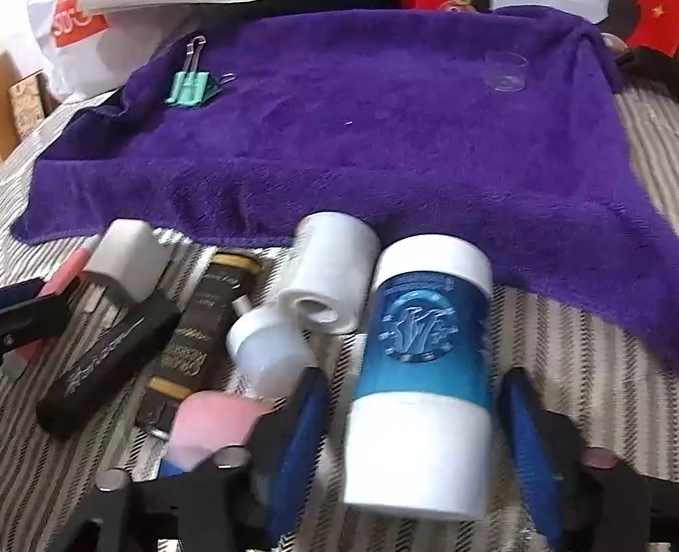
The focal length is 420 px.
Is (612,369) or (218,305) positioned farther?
(218,305)

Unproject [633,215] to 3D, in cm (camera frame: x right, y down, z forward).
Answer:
(8.8, -1.9, 10.2)

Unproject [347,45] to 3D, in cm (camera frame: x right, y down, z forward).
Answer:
(0.0, -17.4, 28.3)

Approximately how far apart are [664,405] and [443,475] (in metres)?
0.082

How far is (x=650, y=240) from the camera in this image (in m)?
0.099

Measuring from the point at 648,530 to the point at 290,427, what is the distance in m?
0.076

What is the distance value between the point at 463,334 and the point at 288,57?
0.925 feet

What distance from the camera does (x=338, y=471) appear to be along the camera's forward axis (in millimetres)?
113

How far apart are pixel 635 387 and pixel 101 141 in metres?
0.334

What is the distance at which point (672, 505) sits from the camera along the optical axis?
0.052 m

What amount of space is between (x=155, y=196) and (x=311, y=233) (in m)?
0.089

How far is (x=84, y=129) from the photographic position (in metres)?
0.244

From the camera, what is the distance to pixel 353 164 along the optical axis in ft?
0.639

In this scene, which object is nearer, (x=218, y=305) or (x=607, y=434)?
(x=607, y=434)

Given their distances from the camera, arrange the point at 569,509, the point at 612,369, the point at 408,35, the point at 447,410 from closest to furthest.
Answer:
the point at 569,509
the point at 447,410
the point at 612,369
the point at 408,35

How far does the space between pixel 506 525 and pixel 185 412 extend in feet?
0.318

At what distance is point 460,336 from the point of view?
98 millimetres

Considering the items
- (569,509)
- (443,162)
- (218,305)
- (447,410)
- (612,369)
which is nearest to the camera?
(569,509)

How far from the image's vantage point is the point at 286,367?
122 millimetres

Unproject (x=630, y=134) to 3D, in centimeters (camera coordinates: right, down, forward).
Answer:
(16.7, -8.5, 19.0)

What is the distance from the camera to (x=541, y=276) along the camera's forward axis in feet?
0.420

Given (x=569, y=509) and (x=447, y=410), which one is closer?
(x=569, y=509)

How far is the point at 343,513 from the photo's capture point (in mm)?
104
